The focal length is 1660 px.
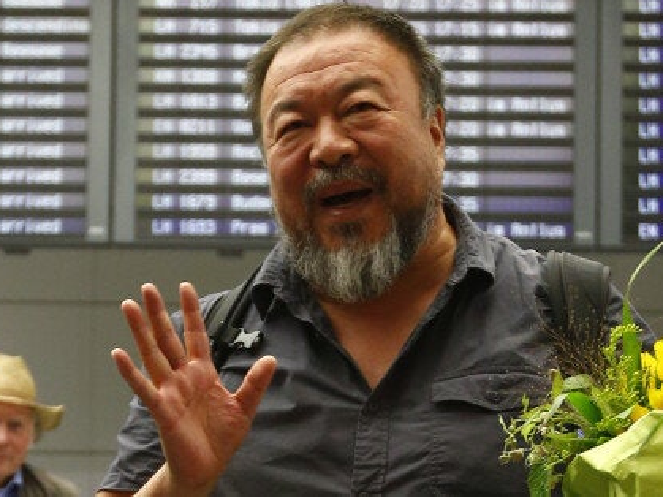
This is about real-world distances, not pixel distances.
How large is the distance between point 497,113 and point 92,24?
5.47 feet

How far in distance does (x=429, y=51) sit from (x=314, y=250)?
40 centimetres

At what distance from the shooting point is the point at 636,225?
6.58 metres

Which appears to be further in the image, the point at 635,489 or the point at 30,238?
the point at 30,238

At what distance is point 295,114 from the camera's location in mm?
2524

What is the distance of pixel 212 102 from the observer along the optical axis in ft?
22.1

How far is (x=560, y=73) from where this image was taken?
667 cm

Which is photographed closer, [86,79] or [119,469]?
[119,469]

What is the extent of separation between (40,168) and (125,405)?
1.02 metres

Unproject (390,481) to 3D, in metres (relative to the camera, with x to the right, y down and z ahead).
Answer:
(0.08, 0.33, 2.36)

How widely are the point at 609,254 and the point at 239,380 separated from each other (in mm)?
4198

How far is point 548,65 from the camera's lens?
21.8ft

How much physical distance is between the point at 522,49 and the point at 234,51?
1160 mm

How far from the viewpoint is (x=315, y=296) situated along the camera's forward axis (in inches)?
104

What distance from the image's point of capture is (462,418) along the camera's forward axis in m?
2.39

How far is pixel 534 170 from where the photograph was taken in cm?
670

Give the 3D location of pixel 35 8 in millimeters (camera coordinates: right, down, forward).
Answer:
(-1190, -964, 6700)

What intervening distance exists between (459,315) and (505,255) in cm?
17

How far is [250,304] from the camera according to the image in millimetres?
2687

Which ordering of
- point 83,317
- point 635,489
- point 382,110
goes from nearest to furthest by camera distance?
point 635,489
point 382,110
point 83,317

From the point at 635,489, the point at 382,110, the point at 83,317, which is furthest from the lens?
the point at 83,317

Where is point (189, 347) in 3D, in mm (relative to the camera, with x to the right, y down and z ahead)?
(-192, 134, 2250)

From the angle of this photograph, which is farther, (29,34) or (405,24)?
(29,34)
